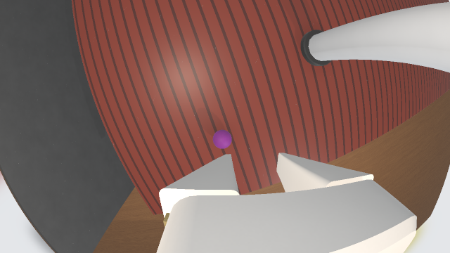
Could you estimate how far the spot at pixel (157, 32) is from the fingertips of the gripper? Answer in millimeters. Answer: about 381 mm
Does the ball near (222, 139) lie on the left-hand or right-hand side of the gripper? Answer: left
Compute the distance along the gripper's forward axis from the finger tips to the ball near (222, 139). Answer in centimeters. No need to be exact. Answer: about 25 cm
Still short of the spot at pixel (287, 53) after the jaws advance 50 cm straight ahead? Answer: nope
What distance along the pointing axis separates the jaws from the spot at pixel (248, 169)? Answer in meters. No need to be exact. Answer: about 0.30 m
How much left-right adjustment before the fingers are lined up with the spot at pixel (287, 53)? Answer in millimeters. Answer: right by 128 mm
